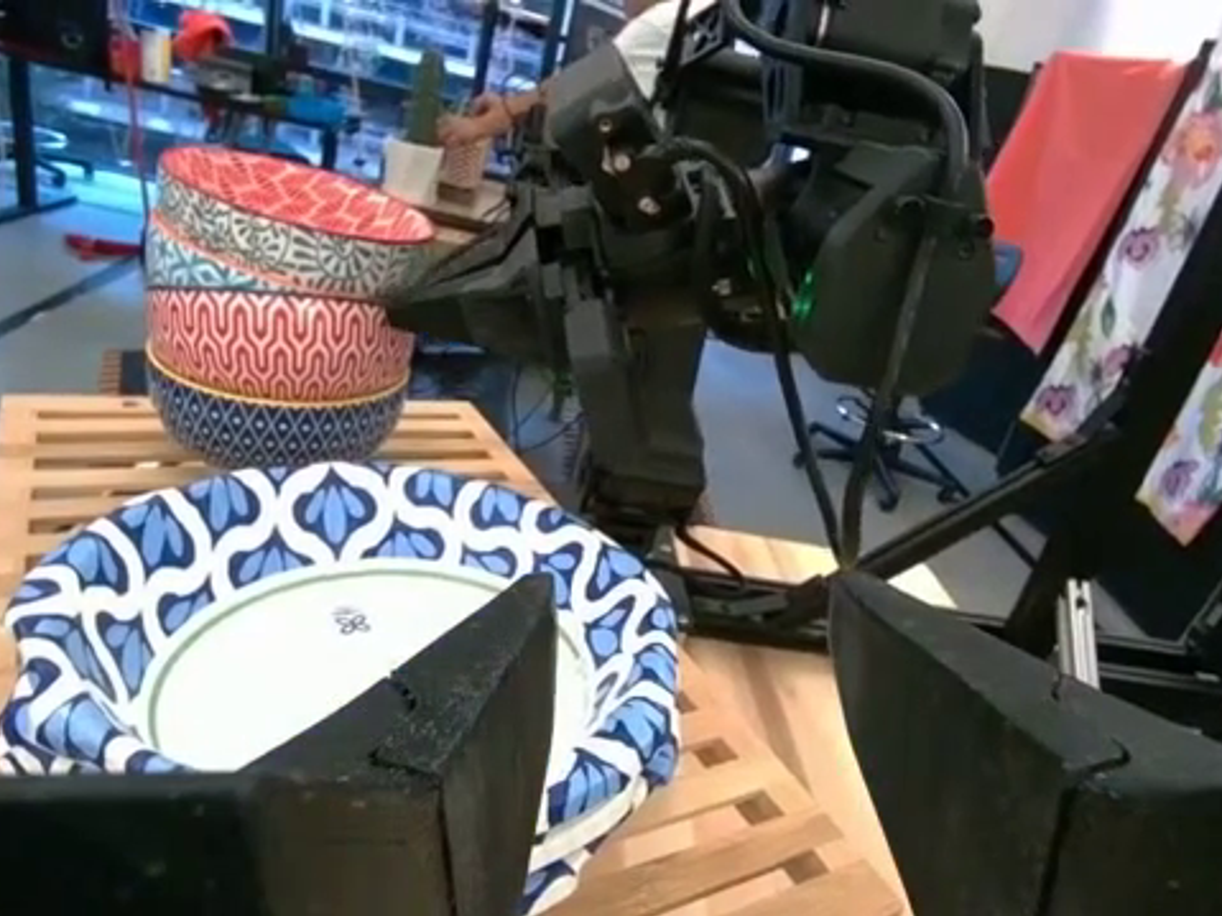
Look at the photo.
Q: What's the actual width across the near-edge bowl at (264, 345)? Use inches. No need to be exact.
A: 2 inches, roughly.
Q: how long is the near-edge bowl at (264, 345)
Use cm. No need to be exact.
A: Around 11 centimetres, longest side.
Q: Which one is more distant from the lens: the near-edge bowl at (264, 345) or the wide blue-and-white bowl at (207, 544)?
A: The near-edge bowl is more distant.
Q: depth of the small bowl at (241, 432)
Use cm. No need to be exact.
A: Roughly 37 centimetres from the viewpoint.
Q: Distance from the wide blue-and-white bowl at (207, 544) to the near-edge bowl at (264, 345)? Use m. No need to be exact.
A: I get 0.11 metres.
